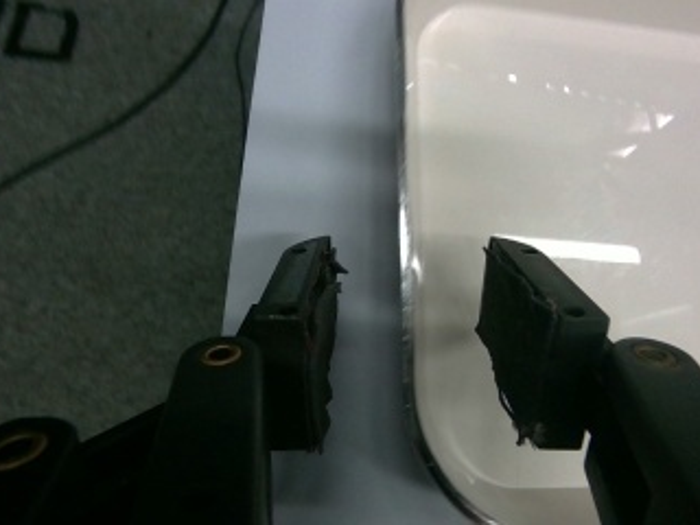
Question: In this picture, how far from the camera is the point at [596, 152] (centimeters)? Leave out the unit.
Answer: 13.0

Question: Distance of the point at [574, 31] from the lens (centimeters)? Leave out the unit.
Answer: 14.3

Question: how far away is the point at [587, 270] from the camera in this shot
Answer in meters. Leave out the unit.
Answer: 0.118

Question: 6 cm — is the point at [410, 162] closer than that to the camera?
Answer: No.

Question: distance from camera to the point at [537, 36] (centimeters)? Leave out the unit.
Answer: 14.0

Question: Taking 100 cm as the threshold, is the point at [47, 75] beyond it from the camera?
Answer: No.

